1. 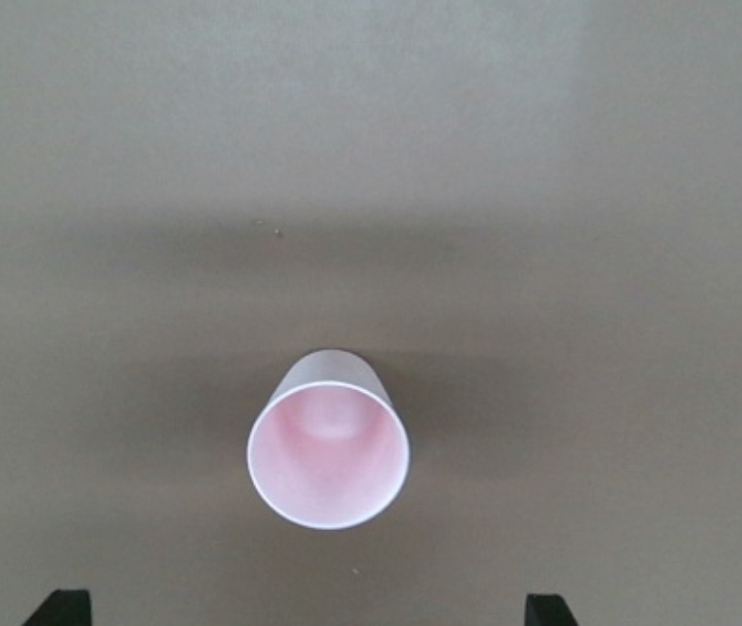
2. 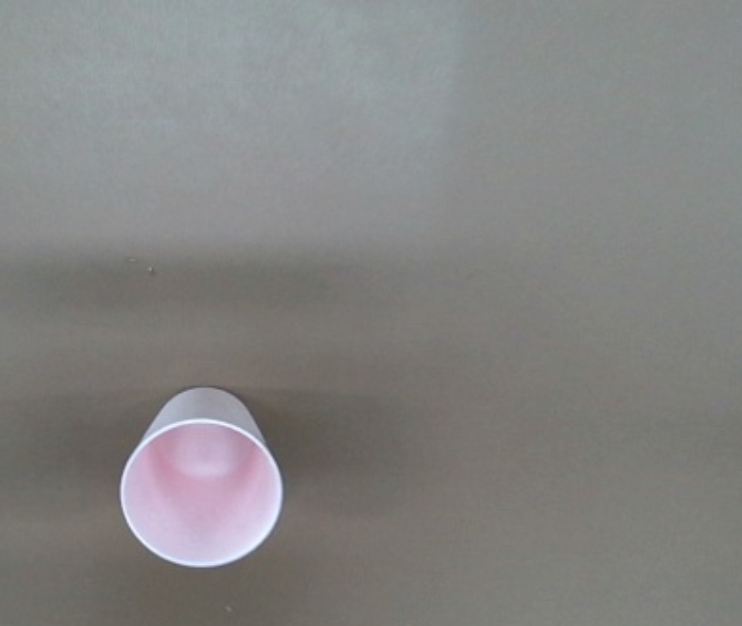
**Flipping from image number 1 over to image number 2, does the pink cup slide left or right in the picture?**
left

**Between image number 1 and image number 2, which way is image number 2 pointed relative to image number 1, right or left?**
right

